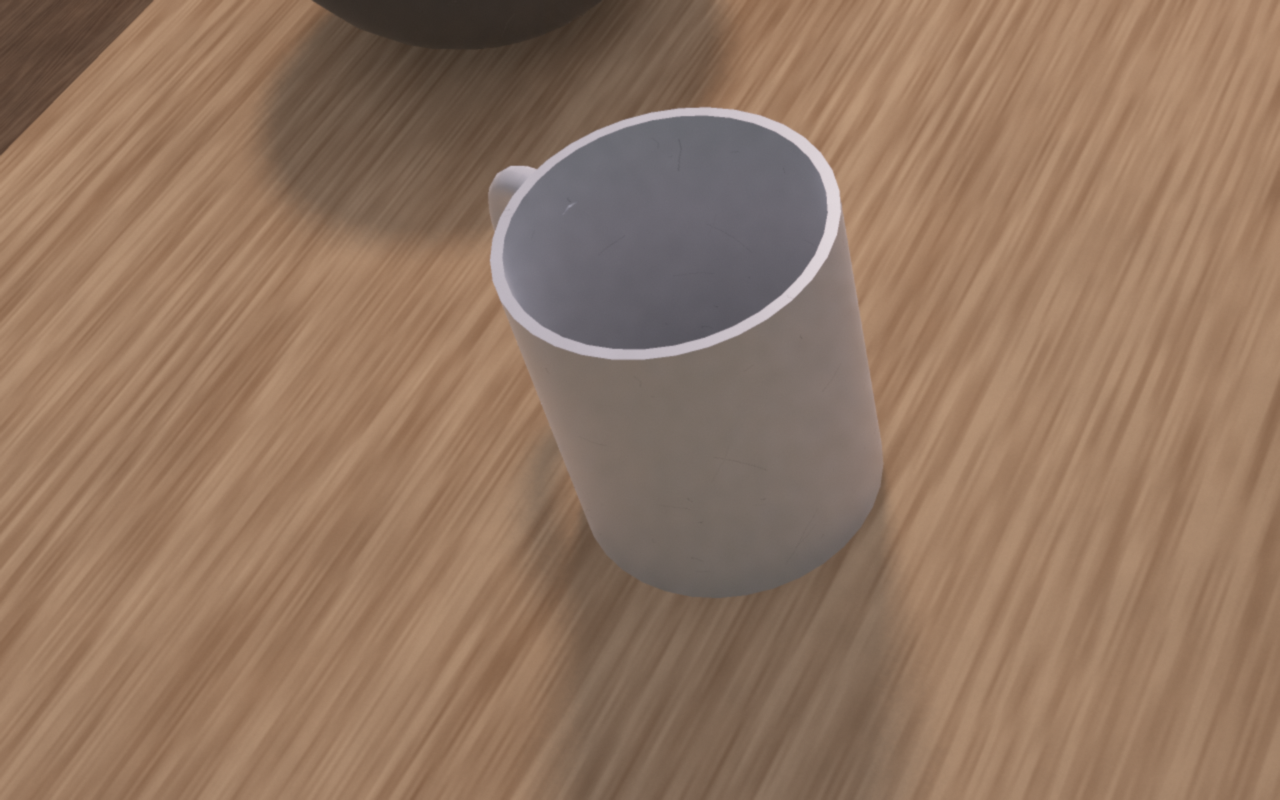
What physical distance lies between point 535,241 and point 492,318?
0.105 meters

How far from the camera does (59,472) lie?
52.4 cm

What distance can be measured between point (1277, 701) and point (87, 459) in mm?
350

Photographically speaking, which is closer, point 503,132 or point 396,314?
point 396,314

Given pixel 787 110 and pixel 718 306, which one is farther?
pixel 787 110

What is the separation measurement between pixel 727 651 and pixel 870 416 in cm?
7.1

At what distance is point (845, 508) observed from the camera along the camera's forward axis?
1.429 ft

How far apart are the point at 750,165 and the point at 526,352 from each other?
0.079 metres

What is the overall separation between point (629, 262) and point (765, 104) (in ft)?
0.441

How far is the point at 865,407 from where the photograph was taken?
429mm

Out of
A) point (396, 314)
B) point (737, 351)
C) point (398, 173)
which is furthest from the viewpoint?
point (398, 173)

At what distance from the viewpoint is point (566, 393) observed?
395 mm

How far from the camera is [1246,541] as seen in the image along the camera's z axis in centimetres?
41.9

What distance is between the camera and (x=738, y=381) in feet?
1.250

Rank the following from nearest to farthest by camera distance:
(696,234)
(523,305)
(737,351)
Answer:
(737,351)
(523,305)
(696,234)

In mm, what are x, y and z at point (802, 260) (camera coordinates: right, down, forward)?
(43, -37, 444)

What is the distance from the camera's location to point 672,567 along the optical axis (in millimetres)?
436

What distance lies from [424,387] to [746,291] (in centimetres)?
10.9

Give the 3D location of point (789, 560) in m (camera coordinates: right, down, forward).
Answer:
(0.038, 0.041, 0.434)

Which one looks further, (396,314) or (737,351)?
(396,314)

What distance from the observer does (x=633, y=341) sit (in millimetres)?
476

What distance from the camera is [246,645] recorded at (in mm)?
465

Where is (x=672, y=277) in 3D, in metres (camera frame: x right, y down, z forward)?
(0.009, -0.034, 0.465)
